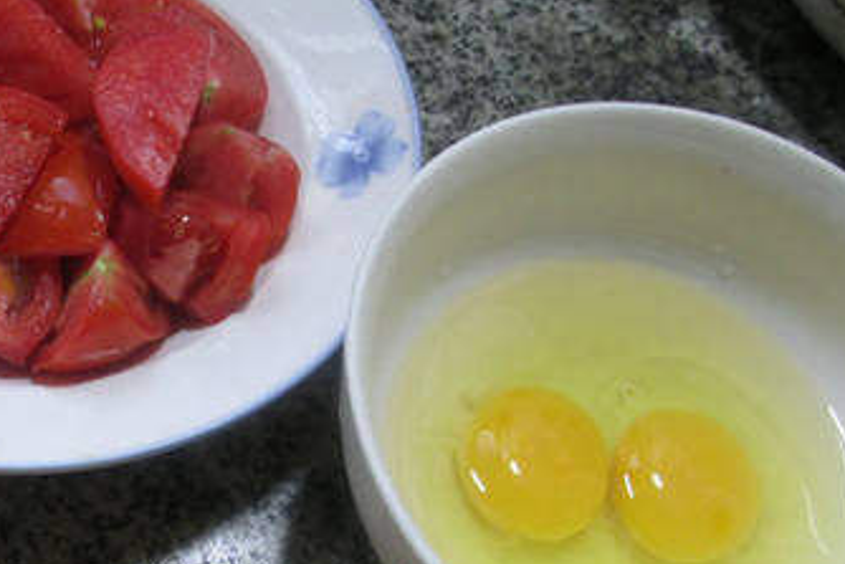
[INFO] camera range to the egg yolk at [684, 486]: 386mm
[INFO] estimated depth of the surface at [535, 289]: 409mm
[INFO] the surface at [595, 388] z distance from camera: 406mm
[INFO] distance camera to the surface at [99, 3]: 441mm
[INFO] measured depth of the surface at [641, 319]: 411mm
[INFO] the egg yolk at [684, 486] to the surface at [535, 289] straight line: 64mm
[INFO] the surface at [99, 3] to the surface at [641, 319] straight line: 169mm
